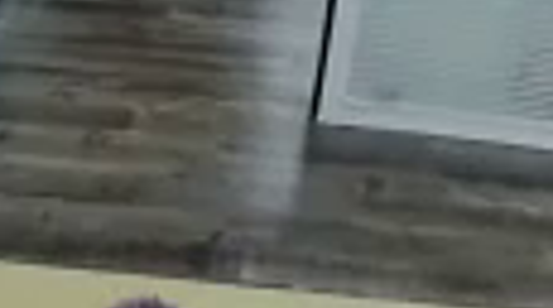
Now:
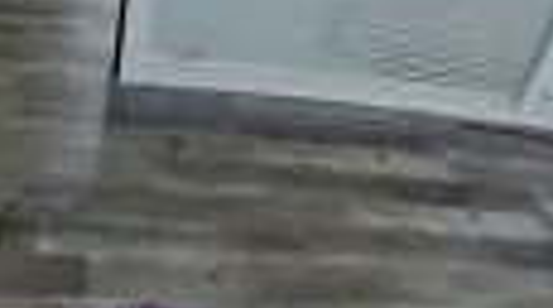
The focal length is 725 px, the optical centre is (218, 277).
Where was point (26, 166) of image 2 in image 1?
[230, 198]
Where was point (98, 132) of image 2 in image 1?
[297, 169]
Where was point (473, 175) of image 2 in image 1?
out of view
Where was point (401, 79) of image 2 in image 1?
out of view
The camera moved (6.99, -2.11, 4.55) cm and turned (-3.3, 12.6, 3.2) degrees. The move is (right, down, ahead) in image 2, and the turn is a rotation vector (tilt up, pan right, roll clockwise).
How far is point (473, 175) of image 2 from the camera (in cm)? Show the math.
In image 1: out of view, so can't triangulate
Depth ≈ 174.7 cm
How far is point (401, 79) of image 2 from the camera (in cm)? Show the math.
In image 1: out of view, so can't triangulate
Depth ≈ 185.8 cm
